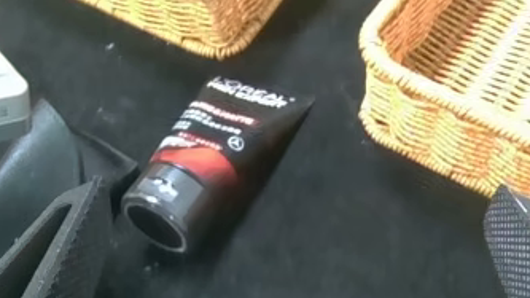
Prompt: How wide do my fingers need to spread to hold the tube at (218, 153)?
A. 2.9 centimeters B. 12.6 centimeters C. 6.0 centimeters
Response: C

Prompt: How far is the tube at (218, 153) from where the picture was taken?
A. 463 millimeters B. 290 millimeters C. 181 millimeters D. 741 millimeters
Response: B

